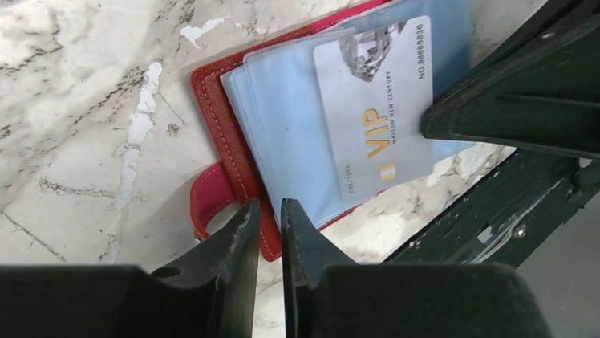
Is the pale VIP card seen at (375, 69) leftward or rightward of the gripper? Right.
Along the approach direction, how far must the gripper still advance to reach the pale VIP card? 56 mm.
